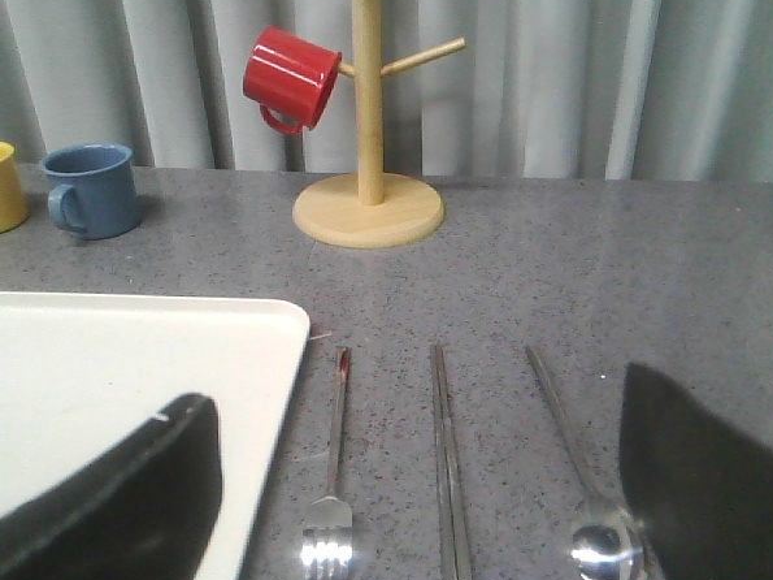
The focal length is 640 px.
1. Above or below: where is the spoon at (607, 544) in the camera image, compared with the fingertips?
below
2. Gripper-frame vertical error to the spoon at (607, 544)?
down: 6.9 in
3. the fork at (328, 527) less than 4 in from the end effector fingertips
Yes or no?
no
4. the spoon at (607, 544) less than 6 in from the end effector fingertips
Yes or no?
no
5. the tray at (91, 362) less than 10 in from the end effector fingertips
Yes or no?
no
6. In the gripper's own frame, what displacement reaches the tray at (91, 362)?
left: 8.7 in, then down: 5.8 in, then forward: 11.2 in
